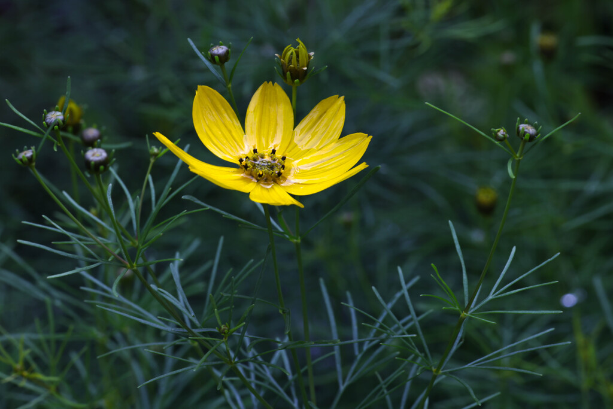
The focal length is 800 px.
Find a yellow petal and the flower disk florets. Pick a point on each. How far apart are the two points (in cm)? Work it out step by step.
Yellow petal: pixel (211, 170), depth ≈ 18.3 cm
Flower disk florets: pixel (263, 165), depth ≈ 19.4 cm
Gap in the image plane ≈ 1.1 cm
Depth gap = 19.4 - 18.3 = 1.1 cm
Straight-line distance = √(gap in the image plane² + depth gap²) = √(1.1² + 1.1²) = 1.6 cm
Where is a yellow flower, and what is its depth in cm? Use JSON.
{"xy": [273, 145], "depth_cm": 19.8}
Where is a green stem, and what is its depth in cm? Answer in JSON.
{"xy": [305, 312], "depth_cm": 17.3}
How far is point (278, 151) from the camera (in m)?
0.197
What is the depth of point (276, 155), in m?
0.197
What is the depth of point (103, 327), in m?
0.239
